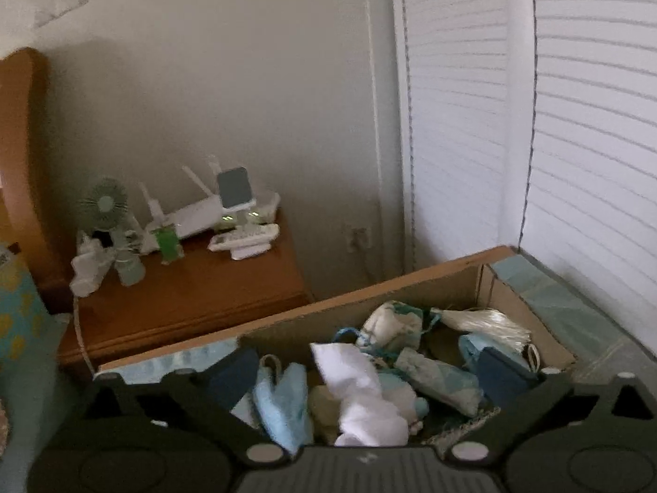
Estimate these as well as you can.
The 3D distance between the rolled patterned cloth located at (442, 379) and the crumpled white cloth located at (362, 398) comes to 3 inches.
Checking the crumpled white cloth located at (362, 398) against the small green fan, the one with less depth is the crumpled white cloth.
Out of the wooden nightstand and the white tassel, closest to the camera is the white tassel.
